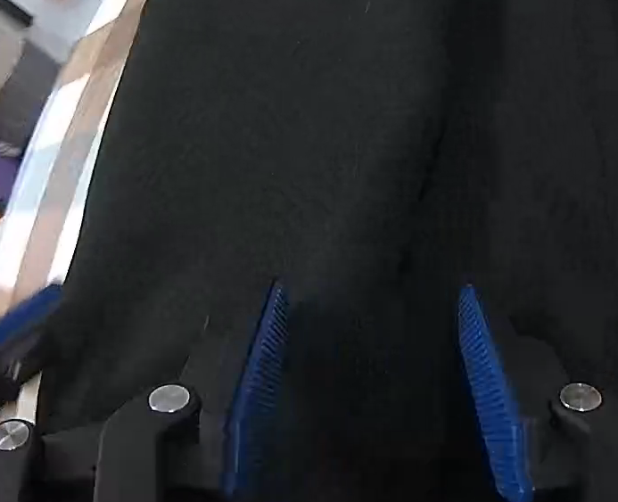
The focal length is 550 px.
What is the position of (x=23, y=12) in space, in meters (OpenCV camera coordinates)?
(-1.724, -1.299, 2.615)

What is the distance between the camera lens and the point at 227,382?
88 millimetres

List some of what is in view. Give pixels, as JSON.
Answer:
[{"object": "garment", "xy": [348, 99]}]

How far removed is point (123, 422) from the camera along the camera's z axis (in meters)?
0.076

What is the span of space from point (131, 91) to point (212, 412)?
0.195 m

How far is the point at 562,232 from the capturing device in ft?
0.422

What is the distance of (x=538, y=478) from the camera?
6.6cm

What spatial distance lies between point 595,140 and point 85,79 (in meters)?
0.400

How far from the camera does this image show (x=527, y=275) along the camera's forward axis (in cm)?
13.0

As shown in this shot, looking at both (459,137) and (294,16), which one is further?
(294,16)

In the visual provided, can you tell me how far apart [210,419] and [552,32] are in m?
0.145

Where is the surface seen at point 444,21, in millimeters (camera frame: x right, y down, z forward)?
(44, -74, 160)

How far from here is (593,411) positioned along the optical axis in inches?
2.82

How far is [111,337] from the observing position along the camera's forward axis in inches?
7.93

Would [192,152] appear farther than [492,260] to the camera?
Yes

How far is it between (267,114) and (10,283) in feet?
0.990

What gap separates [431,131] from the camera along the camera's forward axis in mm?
152
